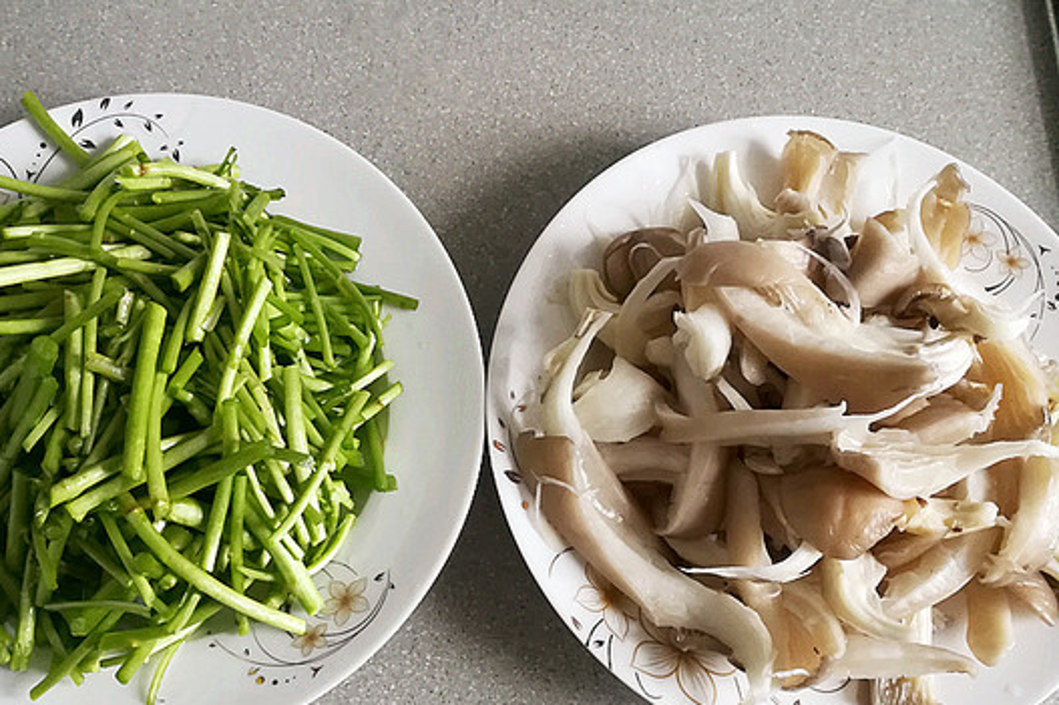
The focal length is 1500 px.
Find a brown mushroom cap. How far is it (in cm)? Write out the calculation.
Pixel: (836, 511)
Opposite edges: (778, 491), (891, 529)
Span in pixels = √((891 - 778)² + (529 - 491)²) = 119 px
Actual span ≈ 3.7 cm
Distance from the camera = focal length · actual span / span in pixels = 1500 · 3.7 / 119 = 46.6 cm
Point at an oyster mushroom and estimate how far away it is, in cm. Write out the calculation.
Pixel: (818, 330)
Opposite edges: (684, 264), (941, 390)
Span in pixels = √((941 - 684)² + (390 - 264)²) = 286 px
Actual span ≈ 9.2 cm
Distance from the camera = focal length · actual span / span in pixels = 1500 · 9.2 / 286 = 48.3 cm
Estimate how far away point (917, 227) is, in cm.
51.7
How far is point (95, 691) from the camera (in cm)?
47.6
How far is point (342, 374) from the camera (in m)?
0.501
